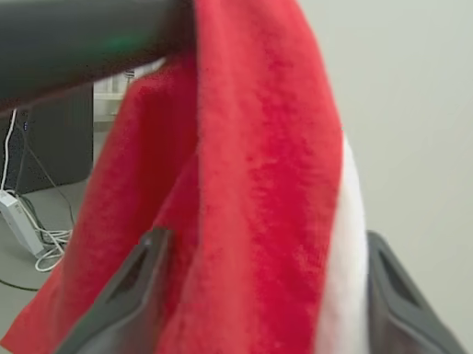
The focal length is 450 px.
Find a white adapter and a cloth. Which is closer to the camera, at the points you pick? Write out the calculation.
White adapter: at (10, 205), depth ~ 122.9 cm
Cloth: at (215, 156), depth ~ 8.7 cm
Depths: 8.7 < 122.9
Closer to the camera: cloth
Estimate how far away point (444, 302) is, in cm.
65.8
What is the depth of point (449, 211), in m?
0.627
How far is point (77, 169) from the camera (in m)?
2.194
